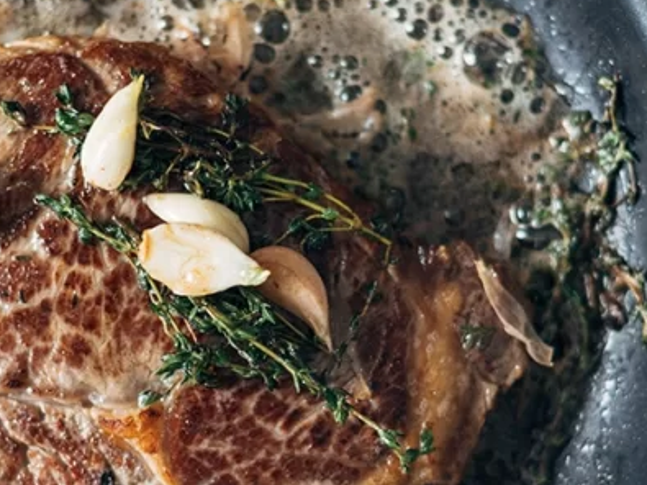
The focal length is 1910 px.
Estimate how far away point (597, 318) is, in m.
0.457
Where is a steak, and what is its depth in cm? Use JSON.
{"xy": [84, 369], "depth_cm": 41.3}
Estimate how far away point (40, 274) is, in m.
0.412
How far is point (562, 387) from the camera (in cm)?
46.1
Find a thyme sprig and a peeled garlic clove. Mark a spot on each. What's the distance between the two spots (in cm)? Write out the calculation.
Thyme sprig: at (231, 336), depth ≈ 40.8 cm
Peeled garlic clove: at (197, 261), depth ≈ 40.3 cm
Difference in the image plane ≈ 1.7 cm
Depth difference = 40.8 - 40.3 = 0.5 cm
Total distance = sqrt(difference in the image plane^2 + depth difference^2) = sqrt(1.7^2 + 0.5^2) = 1.8 cm
